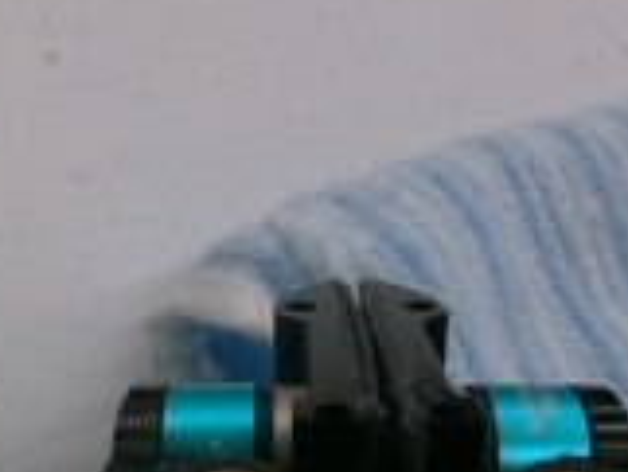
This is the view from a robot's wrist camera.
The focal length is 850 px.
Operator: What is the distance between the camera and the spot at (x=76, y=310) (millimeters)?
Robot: 126 millimeters
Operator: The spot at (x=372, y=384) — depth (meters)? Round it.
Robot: 0.09 meters
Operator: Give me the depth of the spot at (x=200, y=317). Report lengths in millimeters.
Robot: 114 millimeters
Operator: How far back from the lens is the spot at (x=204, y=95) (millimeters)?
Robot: 167 millimeters
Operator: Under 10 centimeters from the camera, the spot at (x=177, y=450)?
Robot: Yes
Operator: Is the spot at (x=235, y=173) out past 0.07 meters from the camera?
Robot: Yes
